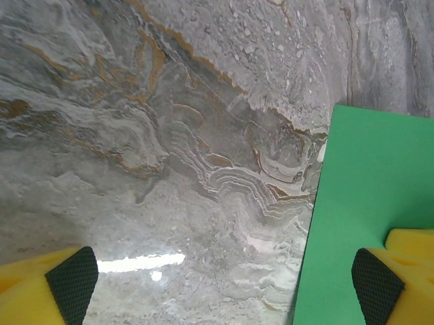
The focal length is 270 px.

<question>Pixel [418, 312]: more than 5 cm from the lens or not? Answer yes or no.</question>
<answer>Yes</answer>
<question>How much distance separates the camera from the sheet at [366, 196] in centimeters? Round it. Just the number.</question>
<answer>19</answer>
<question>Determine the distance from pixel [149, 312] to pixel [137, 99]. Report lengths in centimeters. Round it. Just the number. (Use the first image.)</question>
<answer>9</answer>
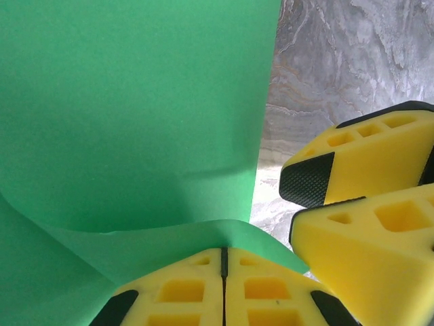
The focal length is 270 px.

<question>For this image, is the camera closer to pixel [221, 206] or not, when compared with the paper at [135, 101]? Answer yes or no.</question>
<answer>No</answer>
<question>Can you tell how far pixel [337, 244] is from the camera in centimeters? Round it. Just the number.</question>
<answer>7</answer>
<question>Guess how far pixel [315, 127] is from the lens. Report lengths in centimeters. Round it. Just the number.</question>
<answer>16</answer>
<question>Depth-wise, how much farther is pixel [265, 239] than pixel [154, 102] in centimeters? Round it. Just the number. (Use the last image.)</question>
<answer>2</answer>
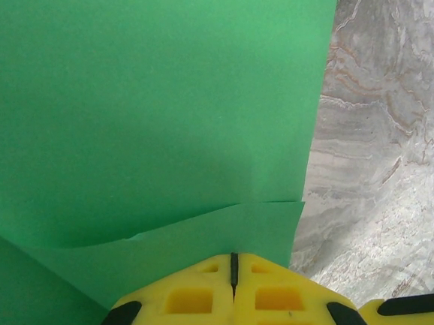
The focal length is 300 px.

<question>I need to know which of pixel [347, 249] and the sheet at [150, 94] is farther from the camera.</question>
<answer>pixel [347, 249]</answer>
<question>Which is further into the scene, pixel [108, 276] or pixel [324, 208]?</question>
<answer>pixel [324, 208]</answer>
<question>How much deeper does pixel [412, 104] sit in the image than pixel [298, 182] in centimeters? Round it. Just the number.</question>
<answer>6</answer>
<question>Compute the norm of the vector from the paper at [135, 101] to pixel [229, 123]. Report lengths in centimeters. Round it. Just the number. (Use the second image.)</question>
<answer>4</answer>
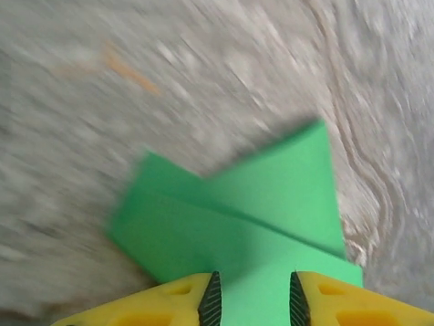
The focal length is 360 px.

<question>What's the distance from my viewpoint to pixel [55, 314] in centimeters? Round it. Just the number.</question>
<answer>7</answer>
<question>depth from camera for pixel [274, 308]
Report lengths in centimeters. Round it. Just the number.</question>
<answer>11</answer>
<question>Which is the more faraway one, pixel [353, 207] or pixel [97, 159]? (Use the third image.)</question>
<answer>pixel [353, 207]</answer>
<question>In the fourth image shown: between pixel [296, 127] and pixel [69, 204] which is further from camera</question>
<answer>pixel [296, 127]</answer>
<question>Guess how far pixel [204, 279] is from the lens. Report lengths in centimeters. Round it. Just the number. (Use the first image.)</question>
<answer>14</answer>
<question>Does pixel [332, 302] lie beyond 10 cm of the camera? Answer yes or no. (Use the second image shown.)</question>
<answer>No</answer>
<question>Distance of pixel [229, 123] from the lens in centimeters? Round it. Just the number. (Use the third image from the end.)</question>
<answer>11</answer>
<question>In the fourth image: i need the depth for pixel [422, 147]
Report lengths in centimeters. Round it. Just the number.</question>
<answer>17</answer>
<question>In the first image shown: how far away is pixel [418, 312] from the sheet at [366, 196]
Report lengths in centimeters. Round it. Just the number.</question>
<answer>14</answer>
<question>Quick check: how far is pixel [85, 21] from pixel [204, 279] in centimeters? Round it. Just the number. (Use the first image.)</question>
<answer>12</answer>
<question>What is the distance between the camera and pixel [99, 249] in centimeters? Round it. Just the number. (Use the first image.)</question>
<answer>10</answer>
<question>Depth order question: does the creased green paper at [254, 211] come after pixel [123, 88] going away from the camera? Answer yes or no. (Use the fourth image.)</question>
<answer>Yes</answer>
